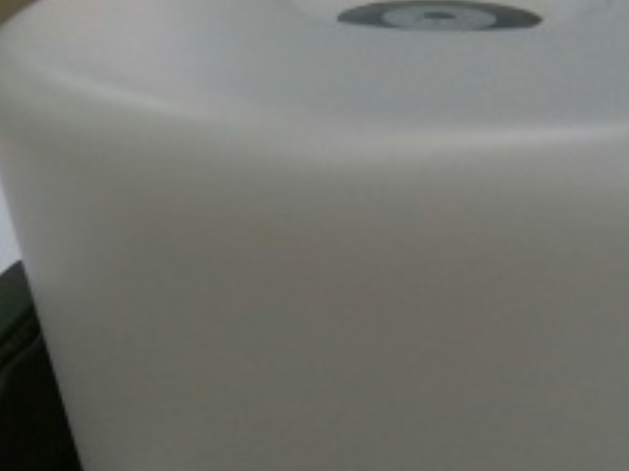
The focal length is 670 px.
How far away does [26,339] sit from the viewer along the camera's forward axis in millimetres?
76

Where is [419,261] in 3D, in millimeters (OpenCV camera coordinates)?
(7, 2, 44)

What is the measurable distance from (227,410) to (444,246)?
22 millimetres

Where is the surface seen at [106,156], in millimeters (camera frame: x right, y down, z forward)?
(-15, -6, 49)

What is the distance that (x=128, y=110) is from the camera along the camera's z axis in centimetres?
4.9

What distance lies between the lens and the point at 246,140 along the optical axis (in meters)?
0.045

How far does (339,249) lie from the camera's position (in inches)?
1.75

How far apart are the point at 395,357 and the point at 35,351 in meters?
0.047

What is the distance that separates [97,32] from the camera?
6.2 centimetres

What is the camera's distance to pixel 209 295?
0.160 ft

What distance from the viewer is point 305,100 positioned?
0.048 metres

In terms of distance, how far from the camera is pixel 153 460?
0.200ft

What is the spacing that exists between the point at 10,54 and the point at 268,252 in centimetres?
3.1

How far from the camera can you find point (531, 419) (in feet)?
0.159

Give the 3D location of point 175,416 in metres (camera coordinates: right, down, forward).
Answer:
(-0.012, 0.015, 0.056)

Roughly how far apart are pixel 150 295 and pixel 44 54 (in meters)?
0.023
